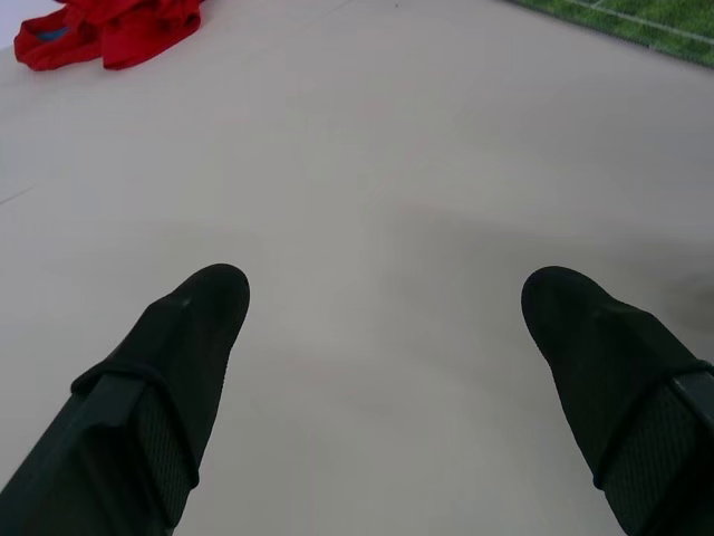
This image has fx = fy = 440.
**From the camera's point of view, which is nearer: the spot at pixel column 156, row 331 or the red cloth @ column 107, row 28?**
The spot at pixel column 156, row 331

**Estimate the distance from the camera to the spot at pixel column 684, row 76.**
Roughly 20.8cm

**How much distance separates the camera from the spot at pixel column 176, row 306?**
Roughly 7.6cm

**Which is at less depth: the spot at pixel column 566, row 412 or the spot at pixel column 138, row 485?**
The spot at pixel column 138, row 485

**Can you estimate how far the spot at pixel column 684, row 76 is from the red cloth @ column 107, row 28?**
Roughly 50.7cm

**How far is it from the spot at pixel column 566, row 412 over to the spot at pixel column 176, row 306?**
Roughly 7.6cm

